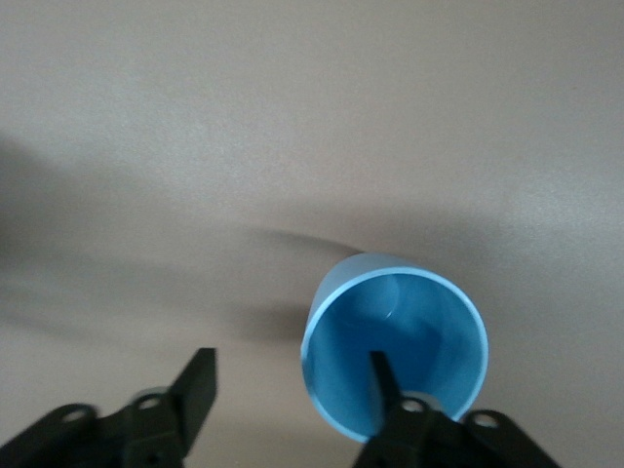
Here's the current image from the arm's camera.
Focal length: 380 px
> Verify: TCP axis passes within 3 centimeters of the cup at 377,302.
No
